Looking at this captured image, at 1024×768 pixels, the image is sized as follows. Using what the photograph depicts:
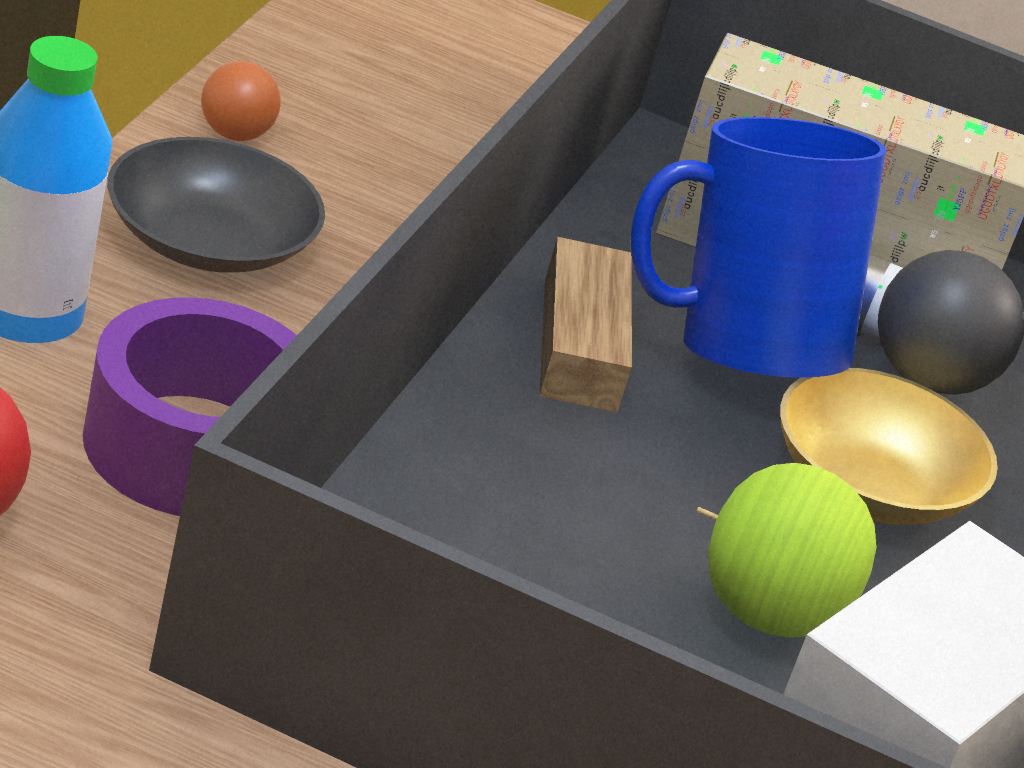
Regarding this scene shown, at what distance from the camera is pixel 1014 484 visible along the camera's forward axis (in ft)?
4.360

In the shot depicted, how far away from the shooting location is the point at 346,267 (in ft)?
4.440

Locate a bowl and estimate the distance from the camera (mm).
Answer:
[889,443], 1322 mm

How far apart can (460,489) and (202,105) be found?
0.310 meters

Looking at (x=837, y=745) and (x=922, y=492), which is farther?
(x=922, y=492)

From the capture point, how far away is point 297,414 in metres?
1.109

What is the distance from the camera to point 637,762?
39.69 inches

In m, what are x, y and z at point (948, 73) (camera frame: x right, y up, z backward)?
(0.244, 0.174, -1.470)

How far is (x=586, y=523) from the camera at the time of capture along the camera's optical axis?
1.223 meters

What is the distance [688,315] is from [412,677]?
1.164 ft

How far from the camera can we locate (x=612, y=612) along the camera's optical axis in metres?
1.176

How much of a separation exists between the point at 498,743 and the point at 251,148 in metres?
0.453

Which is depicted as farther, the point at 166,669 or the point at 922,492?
the point at 922,492

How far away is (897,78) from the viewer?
58.37 inches

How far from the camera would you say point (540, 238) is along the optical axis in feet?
4.634

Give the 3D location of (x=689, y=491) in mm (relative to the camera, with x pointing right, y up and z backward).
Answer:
(85, -52, -1262)

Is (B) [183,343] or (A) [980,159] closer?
(B) [183,343]

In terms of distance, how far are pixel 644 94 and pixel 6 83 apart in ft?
4.096

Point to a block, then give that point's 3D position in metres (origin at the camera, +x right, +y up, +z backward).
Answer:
(587,325), at (0.037, 0.029, -1.304)
